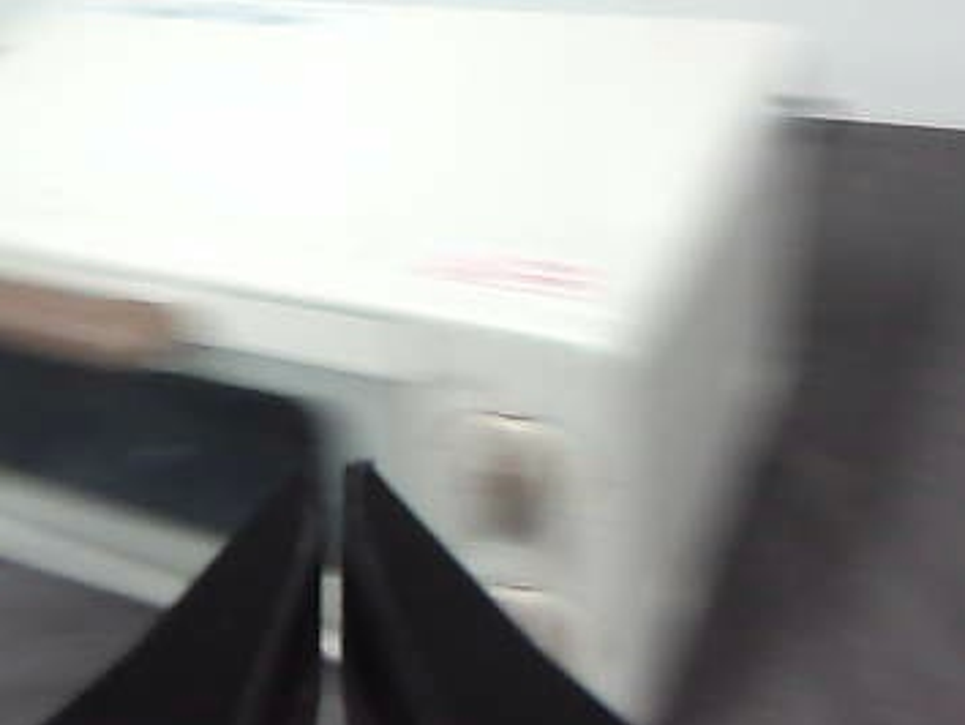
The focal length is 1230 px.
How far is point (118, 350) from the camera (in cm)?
39.3
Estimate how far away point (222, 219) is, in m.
0.42
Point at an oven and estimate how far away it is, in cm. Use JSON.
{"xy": [303, 301], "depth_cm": 37.6}
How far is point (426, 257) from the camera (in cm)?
38.0
